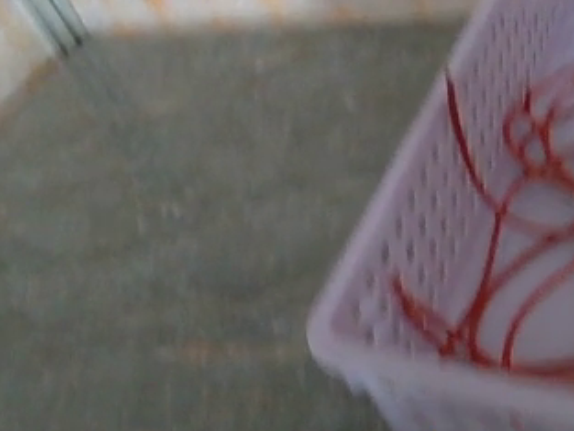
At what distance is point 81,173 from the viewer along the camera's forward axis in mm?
556

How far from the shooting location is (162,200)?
19.15 inches

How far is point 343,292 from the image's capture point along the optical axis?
0.835 feet

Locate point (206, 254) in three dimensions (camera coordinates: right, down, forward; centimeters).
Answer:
(-4.8, 2.3, 42.9)

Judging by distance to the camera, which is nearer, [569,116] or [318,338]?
[318,338]

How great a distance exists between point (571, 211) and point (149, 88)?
15.49 inches

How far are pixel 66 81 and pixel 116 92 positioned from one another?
8.8cm

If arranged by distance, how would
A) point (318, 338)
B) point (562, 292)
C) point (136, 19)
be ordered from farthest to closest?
point (136, 19), point (562, 292), point (318, 338)

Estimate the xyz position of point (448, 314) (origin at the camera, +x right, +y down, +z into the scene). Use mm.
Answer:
(72, 44, 321)

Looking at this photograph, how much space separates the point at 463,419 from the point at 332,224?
0.593ft

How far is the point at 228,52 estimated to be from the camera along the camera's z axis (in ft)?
2.014

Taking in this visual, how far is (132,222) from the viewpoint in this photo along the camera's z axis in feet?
1.580

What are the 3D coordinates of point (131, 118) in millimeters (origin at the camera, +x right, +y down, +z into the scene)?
(-128, -80, 592)

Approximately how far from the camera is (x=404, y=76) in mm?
484

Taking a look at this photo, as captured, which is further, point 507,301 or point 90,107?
point 90,107

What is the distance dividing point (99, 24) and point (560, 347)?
0.641m

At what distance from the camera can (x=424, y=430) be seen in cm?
26.7

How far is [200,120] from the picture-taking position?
0.546 metres

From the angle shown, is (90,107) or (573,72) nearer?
(573,72)

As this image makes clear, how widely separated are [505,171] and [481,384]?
18.1 cm

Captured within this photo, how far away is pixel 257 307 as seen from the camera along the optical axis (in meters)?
0.382

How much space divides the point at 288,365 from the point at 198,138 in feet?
0.761

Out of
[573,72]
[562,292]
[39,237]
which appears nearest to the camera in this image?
[562,292]
